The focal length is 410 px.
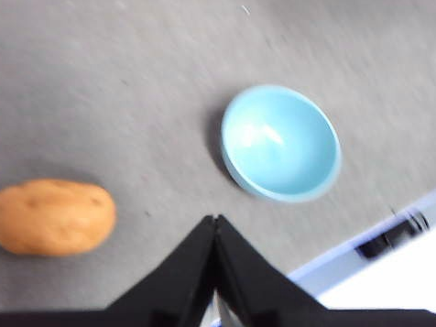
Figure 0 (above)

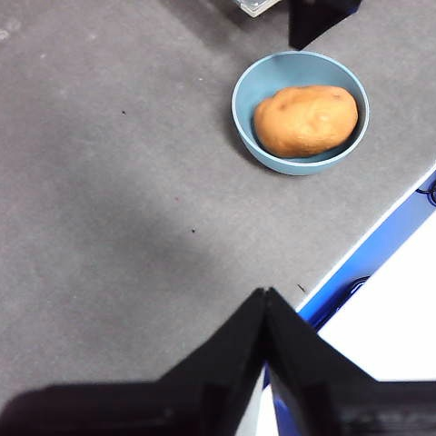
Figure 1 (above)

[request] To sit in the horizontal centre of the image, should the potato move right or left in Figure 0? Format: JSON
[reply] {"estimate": "right"}
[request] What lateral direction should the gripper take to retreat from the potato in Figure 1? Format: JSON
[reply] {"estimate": "left"}
